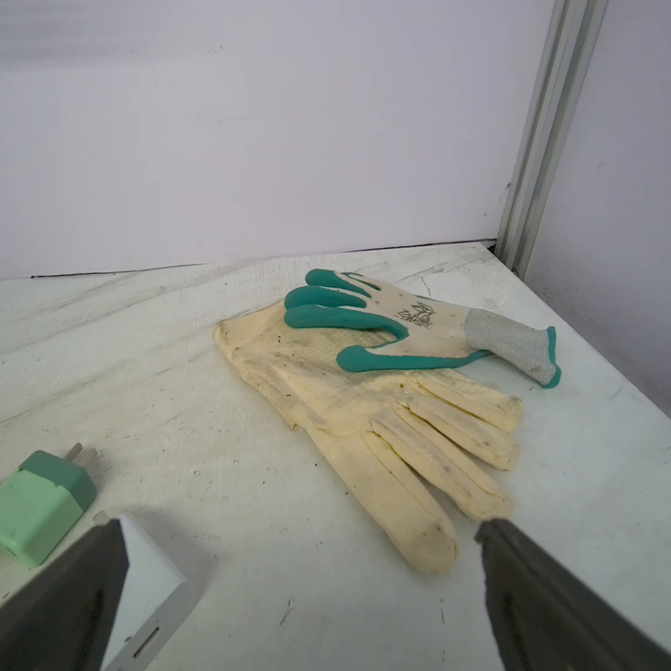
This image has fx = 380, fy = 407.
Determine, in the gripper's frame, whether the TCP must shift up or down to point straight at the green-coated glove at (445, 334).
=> down
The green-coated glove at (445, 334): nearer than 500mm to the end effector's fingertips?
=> yes
